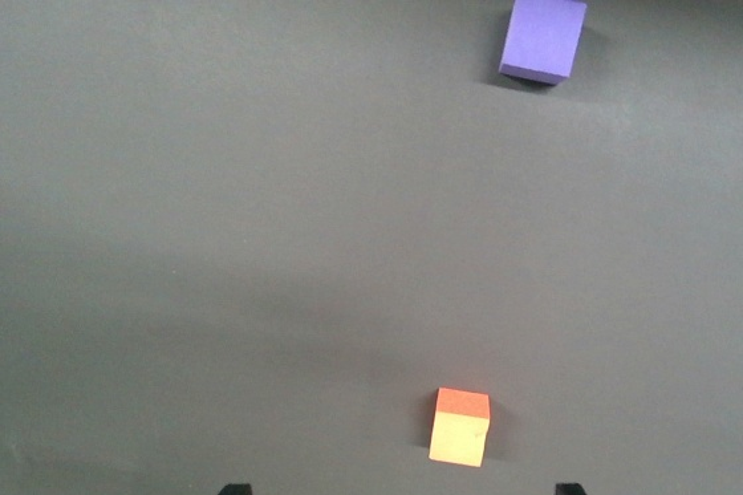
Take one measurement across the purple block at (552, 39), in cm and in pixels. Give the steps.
Physical size ≈ 6.1 cm
Endpoints: (509, 30), (576, 45)
Size in the image = √((576 - 509)² + (45 - 30)²) = 69 px
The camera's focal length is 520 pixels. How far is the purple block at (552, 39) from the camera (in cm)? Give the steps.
Depth = focal length × physical size / size in the image = 520 × 6.1 / 69 = 46.0 cm
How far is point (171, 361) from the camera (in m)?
0.639
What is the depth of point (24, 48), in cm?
53.8
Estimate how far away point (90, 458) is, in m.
0.691
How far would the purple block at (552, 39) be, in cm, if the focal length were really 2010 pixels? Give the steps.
Depth = focal length × physical size / size in the image = 2010 × 6.1 / 69 = 177.7 cm
